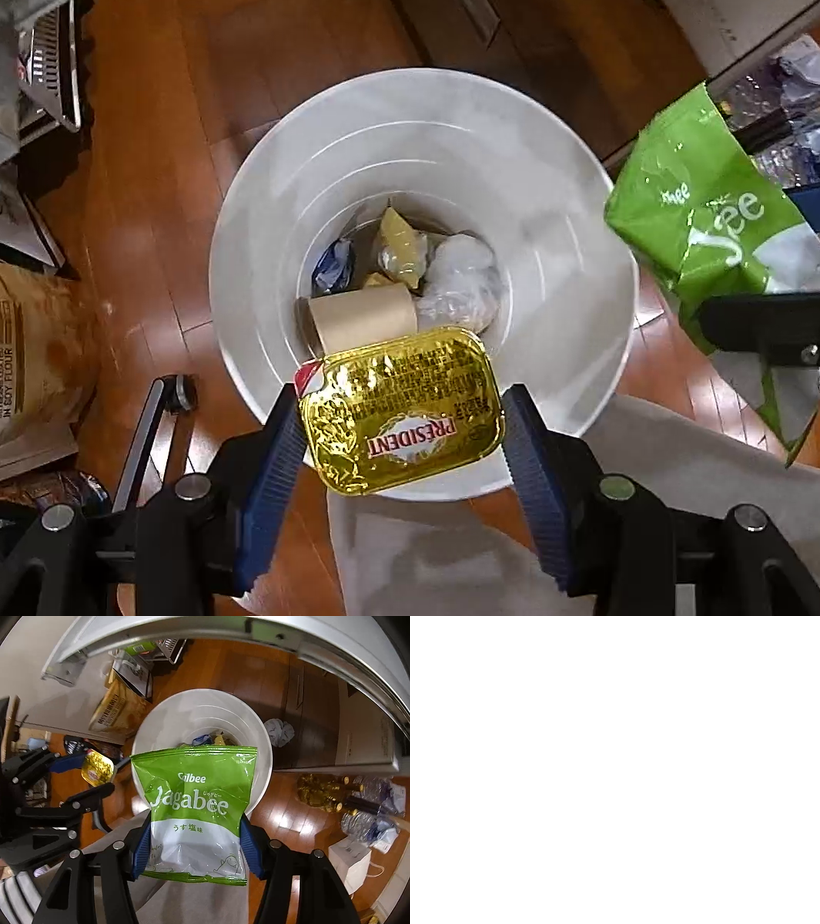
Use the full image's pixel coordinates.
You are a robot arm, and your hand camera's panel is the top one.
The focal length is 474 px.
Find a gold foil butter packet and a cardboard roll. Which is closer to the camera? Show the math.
Gold foil butter packet: at (402, 407), depth ~ 11.0 cm
Cardboard roll: at (361, 315), depth ~ 42.3 cm
Comparison: 11.0 < 42.3
Closer to the camera: gold foil butter packet
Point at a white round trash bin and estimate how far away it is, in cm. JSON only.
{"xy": [328, 152], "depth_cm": 33.4}
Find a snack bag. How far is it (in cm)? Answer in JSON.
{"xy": [715, 230], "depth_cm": 10.6}
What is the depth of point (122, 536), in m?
0.066
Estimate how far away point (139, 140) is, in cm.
75.7
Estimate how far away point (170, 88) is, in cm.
77.5
